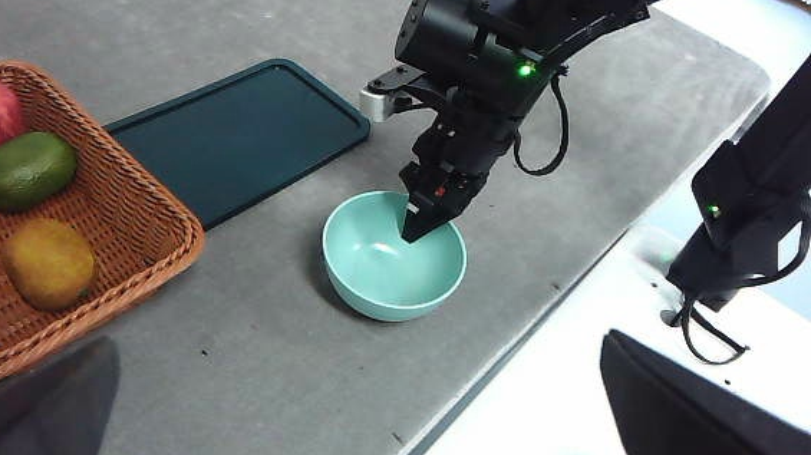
Can the hand, opened 100 millimetres, get around the yellowish fruit? yes
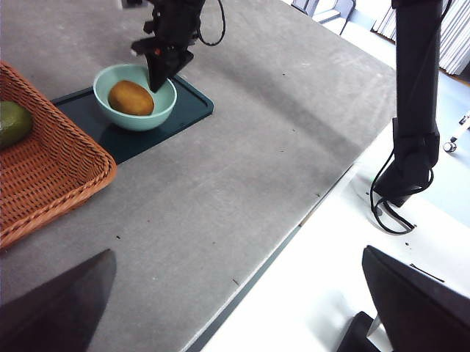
Can the hand, opened 32 millimetres, get around the orange-brown fruit? no
